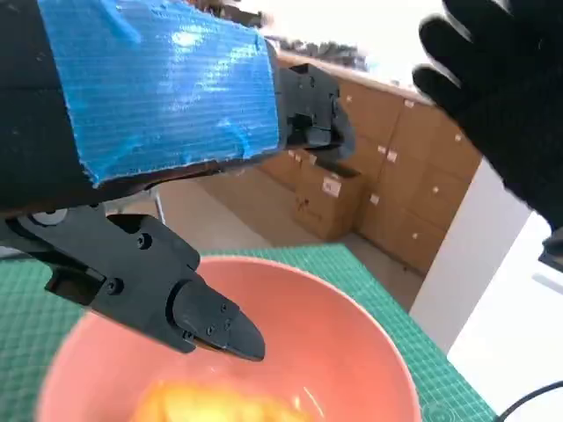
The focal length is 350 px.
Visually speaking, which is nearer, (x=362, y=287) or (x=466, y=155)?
(x=362, y=287)

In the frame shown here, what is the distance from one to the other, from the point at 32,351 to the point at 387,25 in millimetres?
2287

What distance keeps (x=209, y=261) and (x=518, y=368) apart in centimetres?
114.0

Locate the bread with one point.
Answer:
[207, 407]

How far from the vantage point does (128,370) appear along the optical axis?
217 millimetres

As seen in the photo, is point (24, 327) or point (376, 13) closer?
point (24, 327)

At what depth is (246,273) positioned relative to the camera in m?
0.279

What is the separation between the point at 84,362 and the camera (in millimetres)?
184

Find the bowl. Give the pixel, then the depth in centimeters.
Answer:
(352, 330), 26.1 centimeters

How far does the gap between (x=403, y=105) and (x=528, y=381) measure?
51.29 inches

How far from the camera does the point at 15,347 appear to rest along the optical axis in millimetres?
280

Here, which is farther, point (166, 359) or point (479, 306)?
point (479, 306)

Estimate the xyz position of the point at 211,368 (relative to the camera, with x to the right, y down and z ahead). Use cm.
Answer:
(-5.3, 12.0, 26.5)

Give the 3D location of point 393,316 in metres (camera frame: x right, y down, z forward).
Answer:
(0.133, 0.121, 0.405)

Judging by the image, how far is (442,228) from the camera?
5.745 feet

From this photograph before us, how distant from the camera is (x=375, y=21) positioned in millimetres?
2073

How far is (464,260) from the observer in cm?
97.5

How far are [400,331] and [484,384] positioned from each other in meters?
0.939

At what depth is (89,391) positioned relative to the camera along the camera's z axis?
0.183 metres
